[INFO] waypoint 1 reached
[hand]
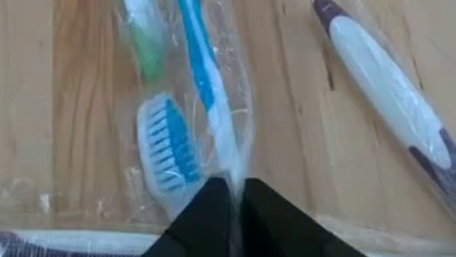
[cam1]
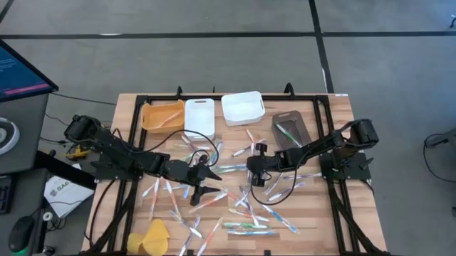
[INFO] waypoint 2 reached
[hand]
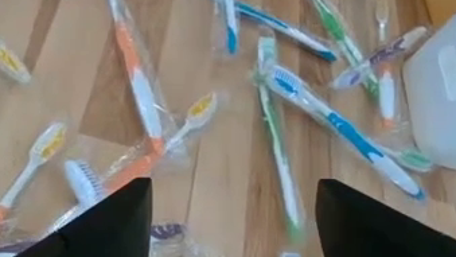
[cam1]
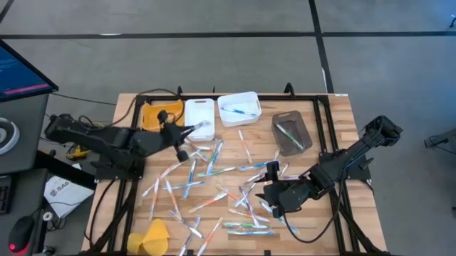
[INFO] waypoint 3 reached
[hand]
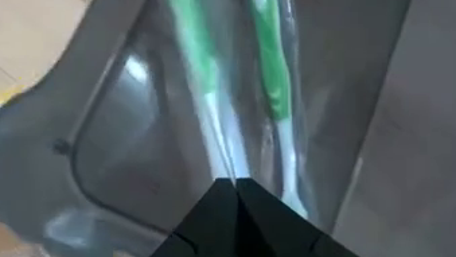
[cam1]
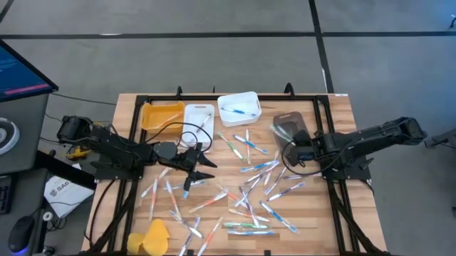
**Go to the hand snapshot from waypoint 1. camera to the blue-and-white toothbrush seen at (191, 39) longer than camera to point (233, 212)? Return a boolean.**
true

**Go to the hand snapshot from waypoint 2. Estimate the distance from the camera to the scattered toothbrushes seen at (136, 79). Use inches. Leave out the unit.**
12.8

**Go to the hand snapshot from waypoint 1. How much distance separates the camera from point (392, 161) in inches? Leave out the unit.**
5.9

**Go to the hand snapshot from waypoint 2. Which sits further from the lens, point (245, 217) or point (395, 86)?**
point (395, 86)

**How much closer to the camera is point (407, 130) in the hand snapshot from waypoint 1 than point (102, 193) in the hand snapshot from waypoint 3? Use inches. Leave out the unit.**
0.9

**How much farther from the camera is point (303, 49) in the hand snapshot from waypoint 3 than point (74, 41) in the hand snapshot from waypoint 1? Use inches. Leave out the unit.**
3.0

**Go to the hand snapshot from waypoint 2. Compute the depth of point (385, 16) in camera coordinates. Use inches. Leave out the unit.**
19.9

